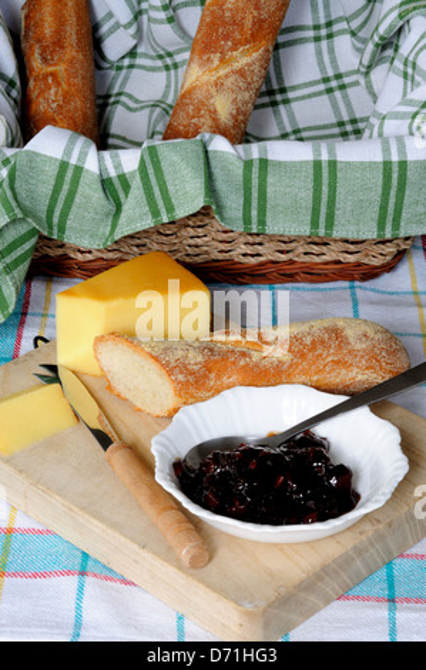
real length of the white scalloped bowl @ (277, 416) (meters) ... 0.16
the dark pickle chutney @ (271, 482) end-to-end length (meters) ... 0.10
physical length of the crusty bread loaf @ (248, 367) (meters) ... 0.20
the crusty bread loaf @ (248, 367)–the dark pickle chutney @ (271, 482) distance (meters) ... 0.14
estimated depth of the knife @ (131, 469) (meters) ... 0.81
